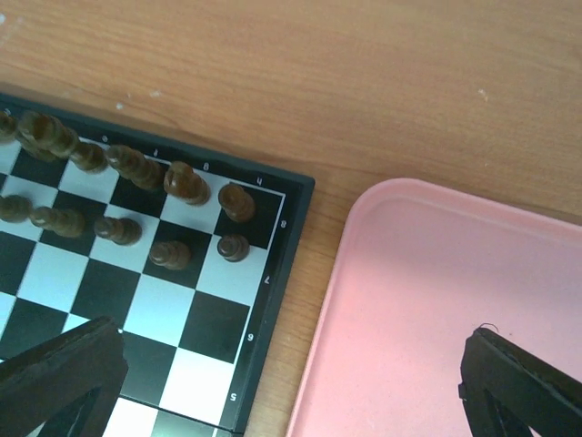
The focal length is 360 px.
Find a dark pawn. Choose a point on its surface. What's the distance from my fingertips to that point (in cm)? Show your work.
Where the fingertips would meet: at (295, 344), depth ≈ 9.5 cm
Dark pawn: at (122, 231), depth ≈ 18.1 cm
Forward = object depth - fingertip depth = 18.1 - 9.5 = 8.6 cm
Right of the fingertips ≈ -8.8 cm
Down from the fingertips ≈ -2.7 cm
Total distance = √(forward² + right² + down²) = √(8.6² + (-8.8)² + (-2.7)²) = 12.6 cm
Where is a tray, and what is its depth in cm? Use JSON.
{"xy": [435, 263], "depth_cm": 20.7}
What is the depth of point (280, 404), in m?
0.200
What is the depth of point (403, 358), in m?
0.200
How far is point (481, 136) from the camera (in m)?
0.221
